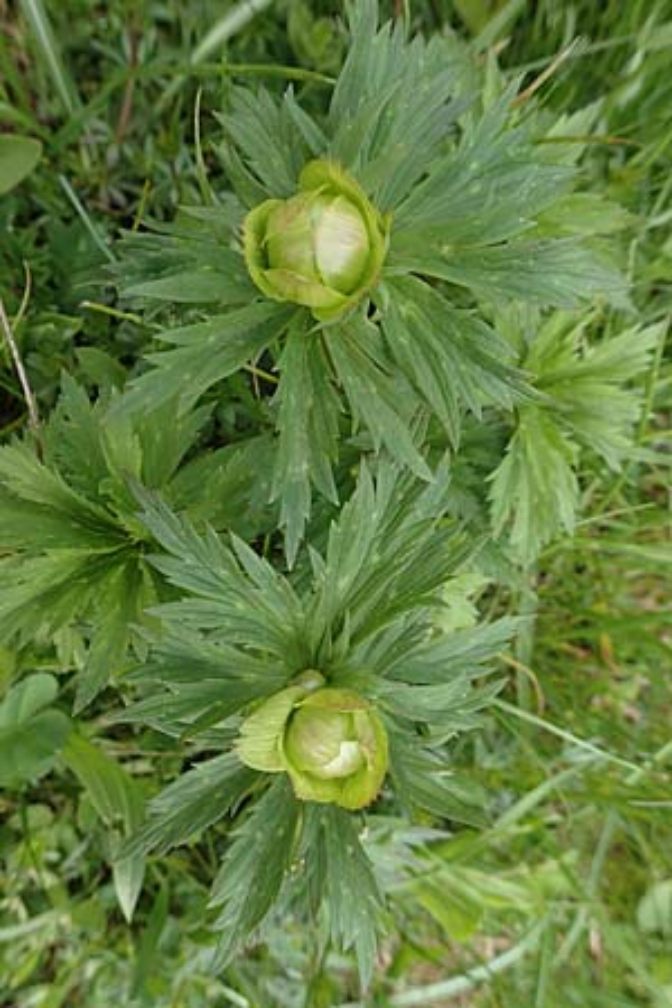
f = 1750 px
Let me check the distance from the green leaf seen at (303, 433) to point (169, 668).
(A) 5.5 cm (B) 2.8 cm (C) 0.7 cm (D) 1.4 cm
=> A
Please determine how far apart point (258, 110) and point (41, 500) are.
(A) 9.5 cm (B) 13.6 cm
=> A
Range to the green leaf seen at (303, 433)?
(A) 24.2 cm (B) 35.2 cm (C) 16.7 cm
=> B
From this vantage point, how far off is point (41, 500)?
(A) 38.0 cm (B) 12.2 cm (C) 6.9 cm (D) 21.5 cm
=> A
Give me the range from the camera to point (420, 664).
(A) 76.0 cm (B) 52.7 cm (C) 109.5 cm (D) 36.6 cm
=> D
